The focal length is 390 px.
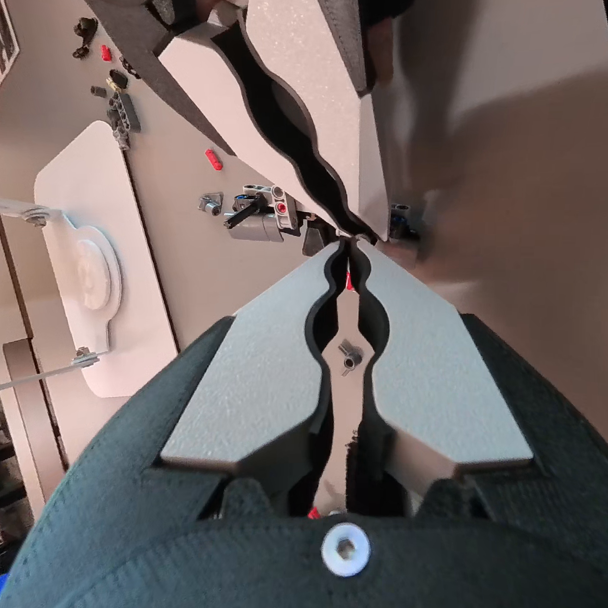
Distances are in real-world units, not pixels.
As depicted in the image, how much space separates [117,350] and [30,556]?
1.119 feet

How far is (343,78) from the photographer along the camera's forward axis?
0.109 metres

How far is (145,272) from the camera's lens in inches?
12.72

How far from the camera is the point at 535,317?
6.06 inches

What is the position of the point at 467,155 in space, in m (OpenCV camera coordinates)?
(0.072, -0.065, 0.157)

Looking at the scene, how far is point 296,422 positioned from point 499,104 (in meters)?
0.151

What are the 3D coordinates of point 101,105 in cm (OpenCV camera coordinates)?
(-15.7, -16.0, 31.9)

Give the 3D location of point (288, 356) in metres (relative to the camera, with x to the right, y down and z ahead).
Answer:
(-0.002, 0.011, 0.085)

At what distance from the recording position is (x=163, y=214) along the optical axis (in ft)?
0.983

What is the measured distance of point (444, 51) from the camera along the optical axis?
0.154 m

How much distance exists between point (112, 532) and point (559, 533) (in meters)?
0.063

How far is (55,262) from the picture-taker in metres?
0.415

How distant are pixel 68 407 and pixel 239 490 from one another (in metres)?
0.493

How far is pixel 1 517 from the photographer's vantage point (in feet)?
11.306

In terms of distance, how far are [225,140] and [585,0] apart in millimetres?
141

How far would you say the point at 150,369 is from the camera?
348 millimetres

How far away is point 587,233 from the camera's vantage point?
13.6 cm

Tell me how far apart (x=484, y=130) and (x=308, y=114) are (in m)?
0.081
